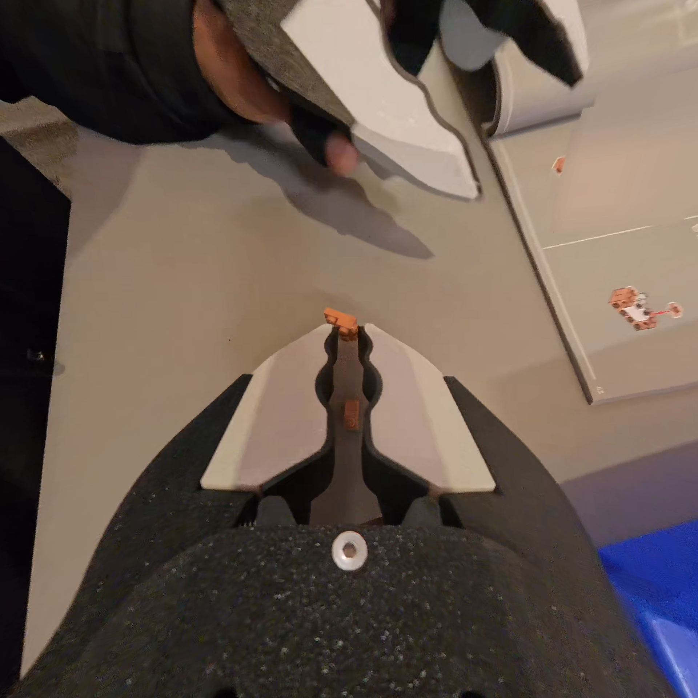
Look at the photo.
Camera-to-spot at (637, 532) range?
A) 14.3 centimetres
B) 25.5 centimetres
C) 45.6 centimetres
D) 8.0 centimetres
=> A
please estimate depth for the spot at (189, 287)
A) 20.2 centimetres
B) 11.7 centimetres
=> A
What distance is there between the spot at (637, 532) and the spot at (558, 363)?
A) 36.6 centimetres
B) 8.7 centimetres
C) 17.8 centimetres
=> B
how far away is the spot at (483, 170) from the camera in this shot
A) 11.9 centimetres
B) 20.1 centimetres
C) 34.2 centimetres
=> B
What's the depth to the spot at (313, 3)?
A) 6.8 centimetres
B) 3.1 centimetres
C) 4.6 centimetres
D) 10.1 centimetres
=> D
